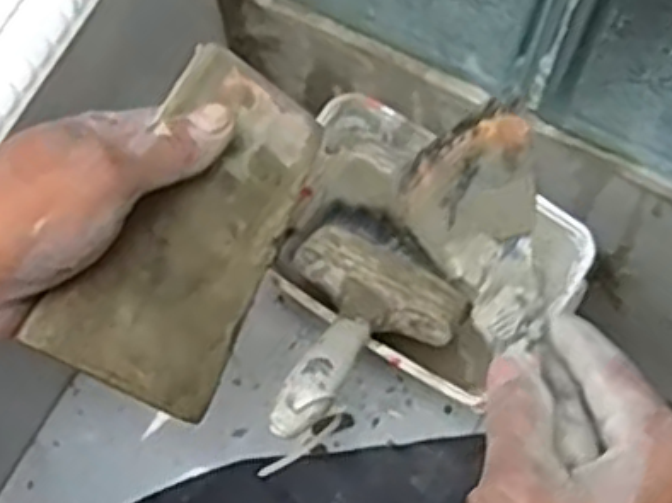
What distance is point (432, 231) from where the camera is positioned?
439 millimetres

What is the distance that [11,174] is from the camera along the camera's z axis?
13.55 inches

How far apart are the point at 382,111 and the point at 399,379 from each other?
0.16 metres

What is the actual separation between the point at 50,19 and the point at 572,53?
23.0 centimetres

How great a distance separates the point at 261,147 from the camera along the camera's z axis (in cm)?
41.6

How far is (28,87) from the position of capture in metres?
0.41

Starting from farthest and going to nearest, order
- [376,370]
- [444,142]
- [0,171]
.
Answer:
[376,370]
[444,142]
[0,171]

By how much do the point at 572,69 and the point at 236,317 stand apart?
197 millimetres

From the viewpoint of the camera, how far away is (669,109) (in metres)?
0.46

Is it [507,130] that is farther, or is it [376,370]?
[376,370]

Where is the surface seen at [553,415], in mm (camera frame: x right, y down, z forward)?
(78, 58, 347)

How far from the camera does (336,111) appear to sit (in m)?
0.57

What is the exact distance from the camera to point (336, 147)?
0.60m

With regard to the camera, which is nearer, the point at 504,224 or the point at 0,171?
the point at 0,171

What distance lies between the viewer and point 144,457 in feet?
1.93

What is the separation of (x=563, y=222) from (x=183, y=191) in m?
0.24

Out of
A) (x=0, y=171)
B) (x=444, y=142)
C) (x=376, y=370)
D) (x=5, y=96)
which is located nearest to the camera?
(x=0, y=171)

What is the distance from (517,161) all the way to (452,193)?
0.111ft

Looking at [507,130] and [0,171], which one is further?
[507,130]

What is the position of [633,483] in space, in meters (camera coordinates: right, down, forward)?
(0.092, 0.071, 0.298)

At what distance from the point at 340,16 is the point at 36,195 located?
0.24 m

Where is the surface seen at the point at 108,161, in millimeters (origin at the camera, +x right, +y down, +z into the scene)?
(-78, -31, 344)

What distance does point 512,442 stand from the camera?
323 mm
